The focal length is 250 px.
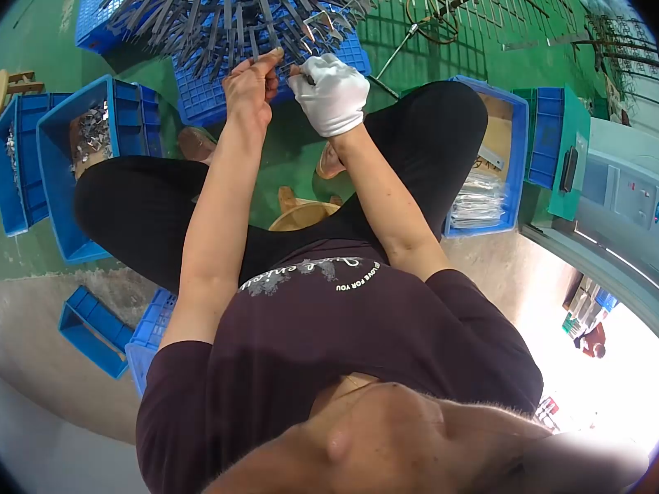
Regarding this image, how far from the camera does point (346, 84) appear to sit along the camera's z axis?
256 millimetres

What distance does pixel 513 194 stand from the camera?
1.997 ft

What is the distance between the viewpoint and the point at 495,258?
1104mm

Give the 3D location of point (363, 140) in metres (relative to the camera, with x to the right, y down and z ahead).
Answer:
(0.048, -0.148, 0.331)

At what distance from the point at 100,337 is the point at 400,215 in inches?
51.15

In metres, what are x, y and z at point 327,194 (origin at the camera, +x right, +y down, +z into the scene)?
(-0.006, -0.165, 0.780)

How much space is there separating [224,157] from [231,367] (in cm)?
22.8

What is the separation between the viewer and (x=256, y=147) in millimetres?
289

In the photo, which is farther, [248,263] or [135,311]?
[135,311]

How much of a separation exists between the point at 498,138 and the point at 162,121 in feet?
3.411

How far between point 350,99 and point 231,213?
0.206 metres

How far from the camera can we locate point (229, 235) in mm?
298

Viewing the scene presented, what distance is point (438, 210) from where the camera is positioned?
1.359ft

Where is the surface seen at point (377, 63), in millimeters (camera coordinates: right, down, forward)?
(154, -570, 627)

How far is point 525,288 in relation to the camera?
1382 millimetres

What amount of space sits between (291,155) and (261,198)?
15.9 centimetres

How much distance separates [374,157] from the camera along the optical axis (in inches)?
13.18

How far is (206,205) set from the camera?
279mm

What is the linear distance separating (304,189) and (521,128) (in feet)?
2.290
